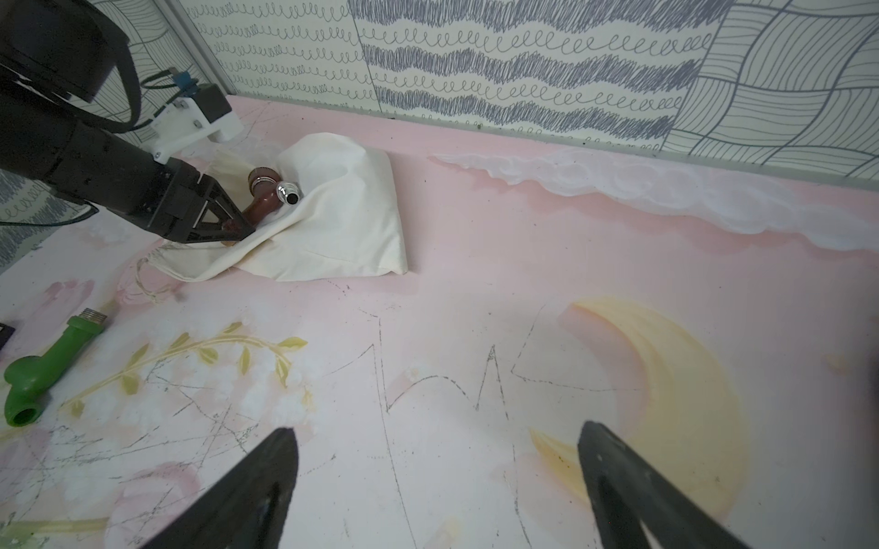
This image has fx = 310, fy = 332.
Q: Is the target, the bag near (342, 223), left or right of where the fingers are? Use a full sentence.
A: For alignment with the bag near (342, 223), the direction of travel is left.
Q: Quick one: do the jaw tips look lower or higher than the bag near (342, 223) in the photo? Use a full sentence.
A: The jaw tips are lower in the photo.
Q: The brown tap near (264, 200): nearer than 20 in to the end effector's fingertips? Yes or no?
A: yes
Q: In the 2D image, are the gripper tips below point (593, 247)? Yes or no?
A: Yes.
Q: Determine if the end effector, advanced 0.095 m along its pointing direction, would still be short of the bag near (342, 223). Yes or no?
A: yes
